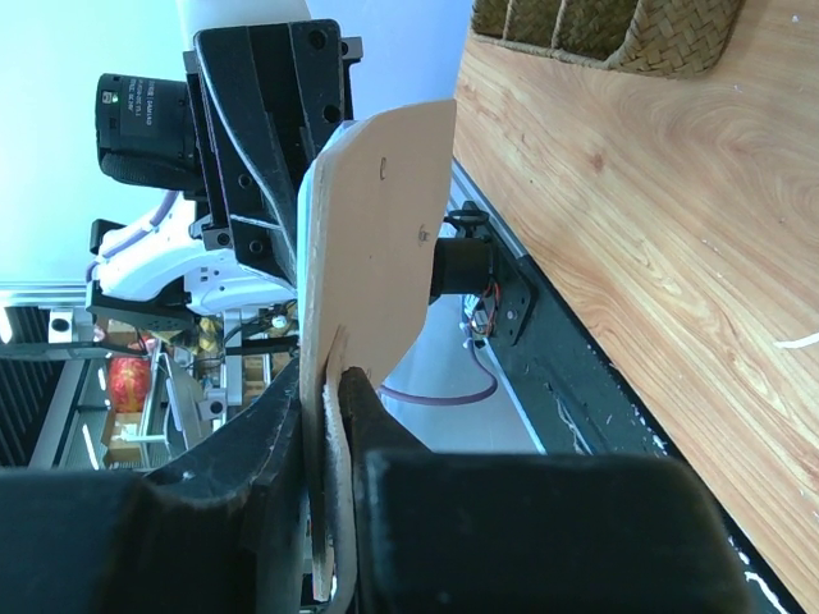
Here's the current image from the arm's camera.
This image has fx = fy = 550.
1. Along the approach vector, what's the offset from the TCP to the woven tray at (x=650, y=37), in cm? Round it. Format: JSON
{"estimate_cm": 23}
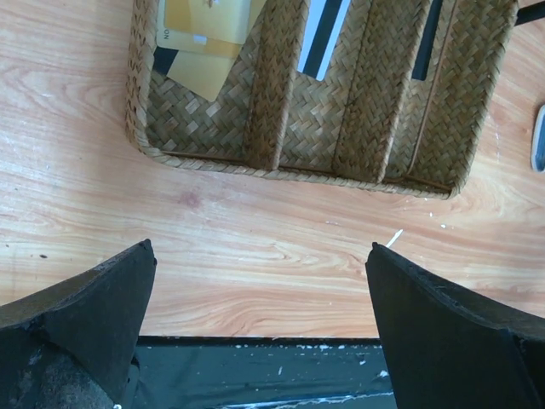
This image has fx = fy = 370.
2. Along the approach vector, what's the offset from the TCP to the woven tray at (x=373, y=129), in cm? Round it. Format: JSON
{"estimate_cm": 13}
